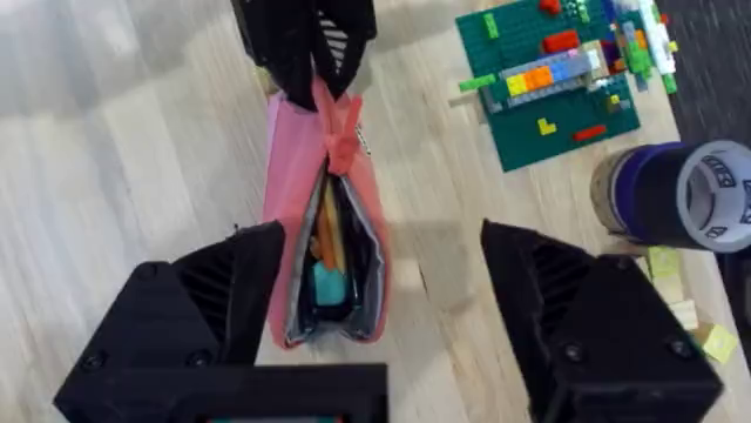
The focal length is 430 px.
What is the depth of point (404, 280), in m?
0.41
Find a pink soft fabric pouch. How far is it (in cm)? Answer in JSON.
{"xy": [317, 154], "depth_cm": 31.8}
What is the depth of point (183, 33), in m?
0.39
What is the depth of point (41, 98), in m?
0.37
